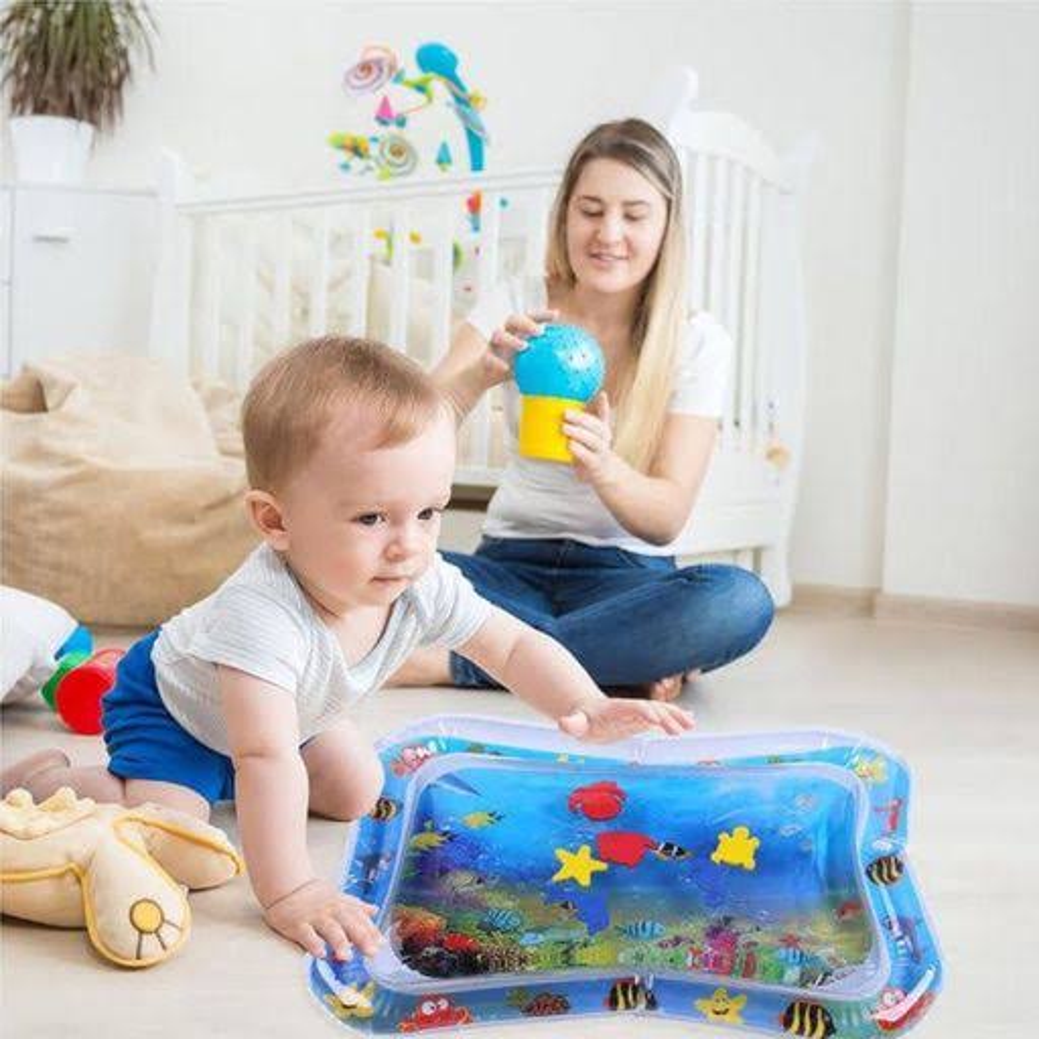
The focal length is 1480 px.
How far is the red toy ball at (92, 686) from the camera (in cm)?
137.3
